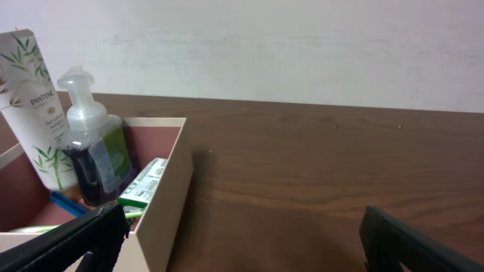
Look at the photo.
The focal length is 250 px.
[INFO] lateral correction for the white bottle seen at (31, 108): left
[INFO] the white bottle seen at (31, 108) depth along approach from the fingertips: 17.4 centimetres
